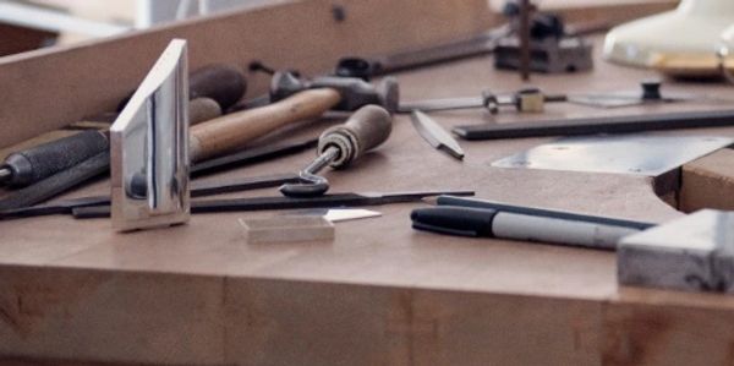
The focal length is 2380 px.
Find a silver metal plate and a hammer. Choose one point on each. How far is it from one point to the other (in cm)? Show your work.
Silver metal plate: at (152, 147), depth ≈ 124.5 cm
Hammer: at (288, 110), depth ≈ 155.6 cm
Difference in the image plane ≈ 6.7 cm
Depth difference = 155.6 - 124.5 = 31.1 cm
Total distance = sqrt(difference in the image plane^2 + depth difference^2) = sqrt(6.7^2 + 31.1^2) = 31.8 cm
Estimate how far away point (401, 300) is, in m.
1.140
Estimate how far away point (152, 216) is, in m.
1.260
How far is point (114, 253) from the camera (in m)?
1.210
